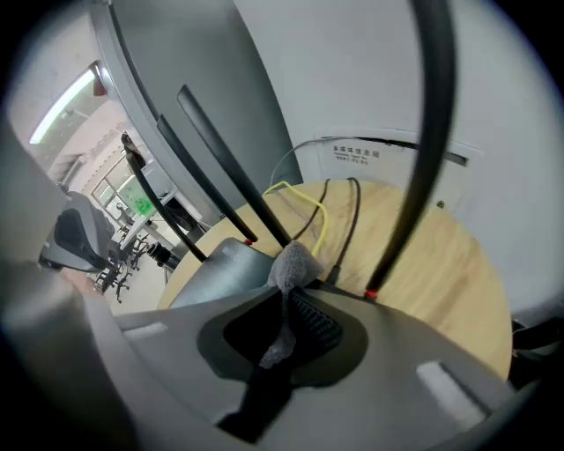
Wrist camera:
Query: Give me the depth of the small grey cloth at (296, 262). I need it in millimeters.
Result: 108
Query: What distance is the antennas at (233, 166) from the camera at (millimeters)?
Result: 94
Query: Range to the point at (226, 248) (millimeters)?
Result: 183
